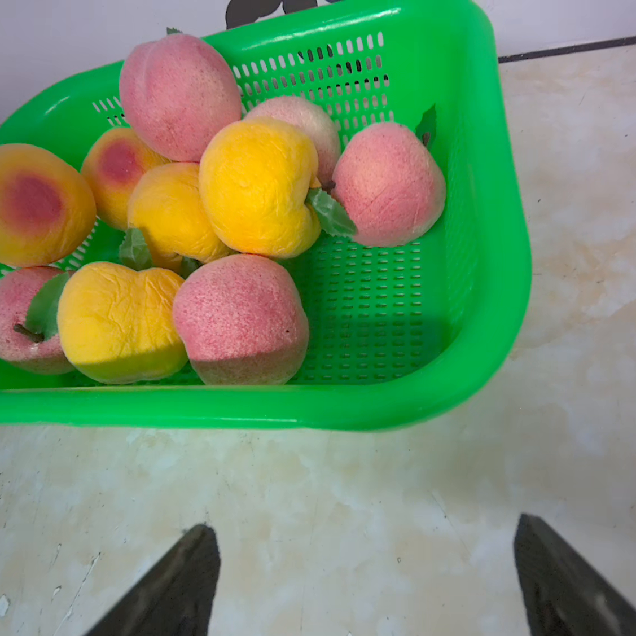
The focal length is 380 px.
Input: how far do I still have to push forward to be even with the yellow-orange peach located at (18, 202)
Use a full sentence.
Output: To be level with the yellow-orange peach located at (18, 202), the gripper must still advance 17.5 cm.
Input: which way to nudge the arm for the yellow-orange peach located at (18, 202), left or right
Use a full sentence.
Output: Relative to the end effector, the yellow-orange peach located at (18, 202) falls on the left.
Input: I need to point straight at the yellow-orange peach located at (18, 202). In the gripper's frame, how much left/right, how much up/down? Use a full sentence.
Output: To line the gripper up with the yellow-orange peach located at (18, 202) in its own frame, it should move 21.4 cm left and 4.8 cm up.
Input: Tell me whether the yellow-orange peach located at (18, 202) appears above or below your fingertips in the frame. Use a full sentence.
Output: The yellow-orange peach located at (18, 202) appears above the fingertips in the frame.
